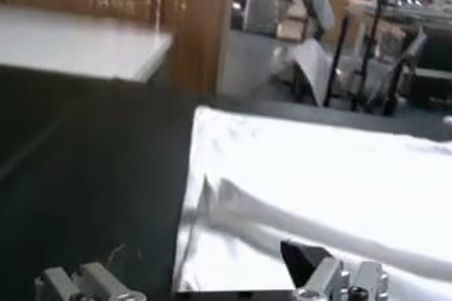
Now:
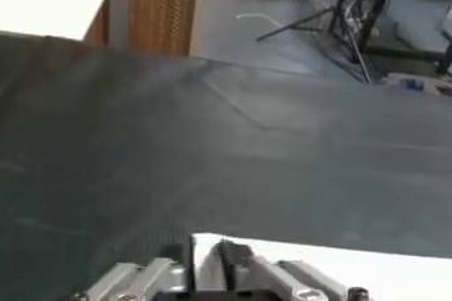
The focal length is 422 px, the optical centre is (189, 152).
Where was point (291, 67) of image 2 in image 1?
hidden
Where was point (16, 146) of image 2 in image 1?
[97, 115]
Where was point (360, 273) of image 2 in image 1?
[285, 166]
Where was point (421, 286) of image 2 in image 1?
[319, 171]
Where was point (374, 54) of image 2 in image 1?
hidden
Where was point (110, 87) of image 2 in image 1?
[151, 99]
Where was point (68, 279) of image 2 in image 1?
[125, 156]
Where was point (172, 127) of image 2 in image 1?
[186, 115]
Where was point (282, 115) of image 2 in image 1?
[256, 115]
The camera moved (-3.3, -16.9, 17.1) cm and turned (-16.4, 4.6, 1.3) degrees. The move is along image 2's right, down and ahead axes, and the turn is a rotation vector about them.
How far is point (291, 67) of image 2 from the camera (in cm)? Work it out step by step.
Same point in image 1: hidden, so can't triangulate
Estimated depth: about 207.9 cm
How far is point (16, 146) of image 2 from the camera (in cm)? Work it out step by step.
Same point in image 1: (97, 115)
Lens distortion: small
Corrected for the turn = (97, 115) rotated by (16.4, -4.6, -1.3) degrees = (50, -13)
Parallax in y = -13 - 146 = -159 px
Pixels from centre = -13 - 152 = -165 px
Depth = (focal length * move down - pixels from centre * move ahead) / parallax = (422 * (-16.9) - (-165) * 17.1) / (-159) = (-7131.8 - (-2821.5)) / (-159) = -4310.3 / (-159) = 27.1 cm
